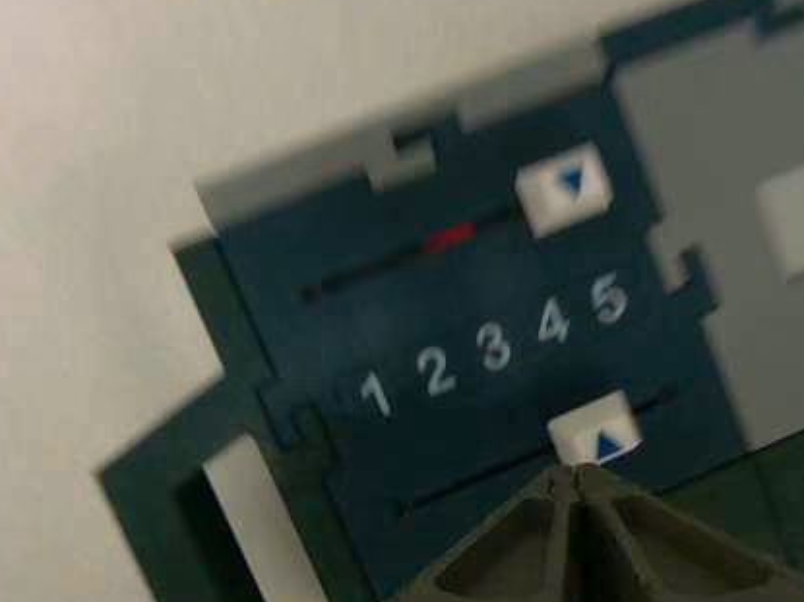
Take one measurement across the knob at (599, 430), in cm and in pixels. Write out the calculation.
Actual size ≈ 2.1 cm
Edges: (554, 449), (634, 416)
Size in pixels = √((634 − 554)² + (449 − 416)²) = 87 px
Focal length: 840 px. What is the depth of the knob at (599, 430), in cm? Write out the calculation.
Depth = focal length × actual size / size in pixels = 840 × 2.1 / 87 = 20.3 cm
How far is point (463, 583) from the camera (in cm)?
9.2
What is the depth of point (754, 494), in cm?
21.1
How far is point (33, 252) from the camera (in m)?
0.268
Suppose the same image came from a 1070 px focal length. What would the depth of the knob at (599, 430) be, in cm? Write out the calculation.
Depth = focal length × actual size / size in pixels = 1070 × 2.1 / 87 = 25.8 cm
